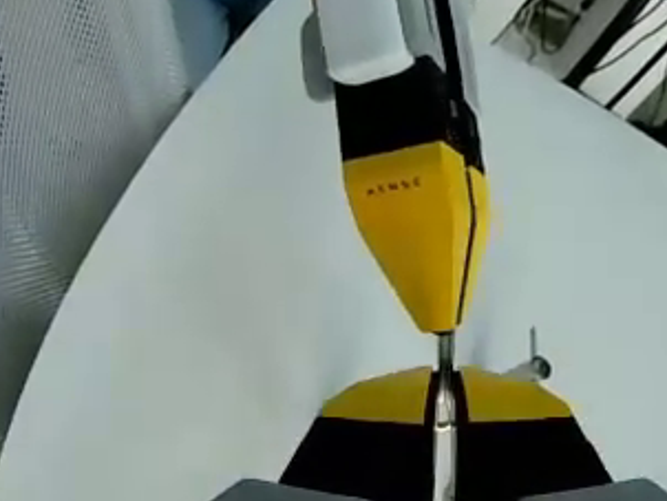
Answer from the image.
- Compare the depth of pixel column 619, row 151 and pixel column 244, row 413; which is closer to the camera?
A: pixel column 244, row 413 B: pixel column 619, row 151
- A: pixel column 244, row 413
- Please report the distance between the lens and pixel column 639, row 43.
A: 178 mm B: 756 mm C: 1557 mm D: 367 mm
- C: 1557 mm
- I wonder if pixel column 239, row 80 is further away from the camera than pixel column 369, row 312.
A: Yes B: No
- A: Yes
